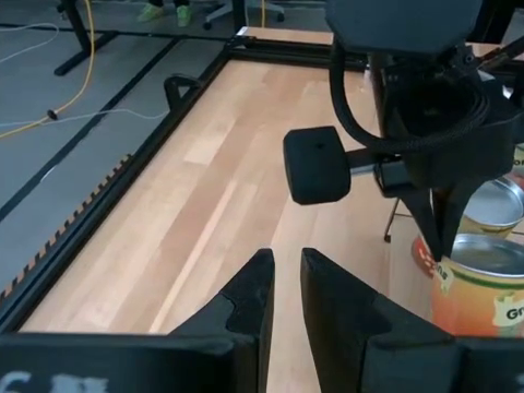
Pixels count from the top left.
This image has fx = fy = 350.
shift to point the gripper at the can at pixel (487, 277) = 146 mm right, 73 mm down
TCP approach distance the can at pixel (487, 277) = 106 mm
